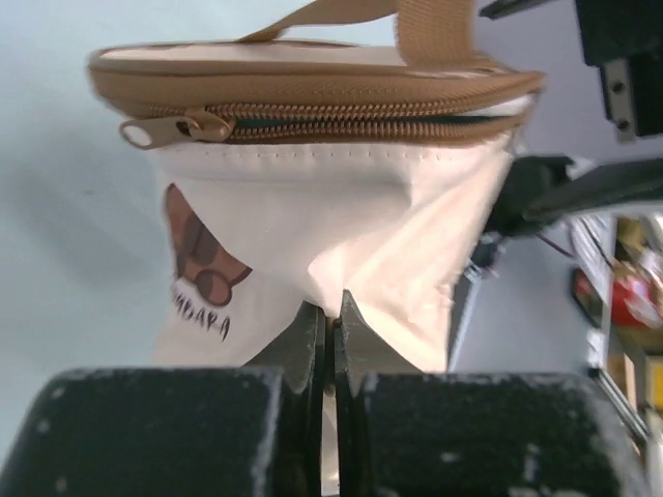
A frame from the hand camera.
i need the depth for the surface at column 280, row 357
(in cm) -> About 8.6 centimeters.
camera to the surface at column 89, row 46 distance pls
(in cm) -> About 29.5 centimeters.
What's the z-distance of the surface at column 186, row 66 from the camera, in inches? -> About 4.4 inches.
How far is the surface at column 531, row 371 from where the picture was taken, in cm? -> About 62.8 centimeters.
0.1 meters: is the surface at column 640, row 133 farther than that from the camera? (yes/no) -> Yes.
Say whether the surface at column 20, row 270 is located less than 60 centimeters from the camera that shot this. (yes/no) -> Yes.
